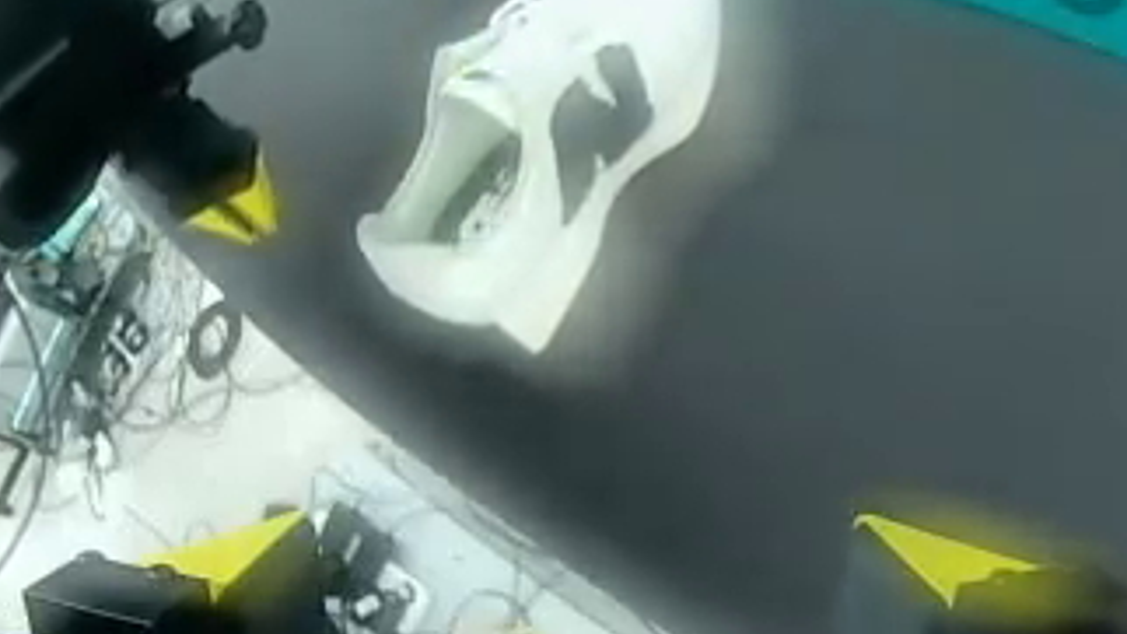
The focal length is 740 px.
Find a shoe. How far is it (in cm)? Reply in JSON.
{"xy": [589, 75], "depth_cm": 37.6}
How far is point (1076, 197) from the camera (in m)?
0.329
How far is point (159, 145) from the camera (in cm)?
26.3
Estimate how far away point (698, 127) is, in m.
0.433
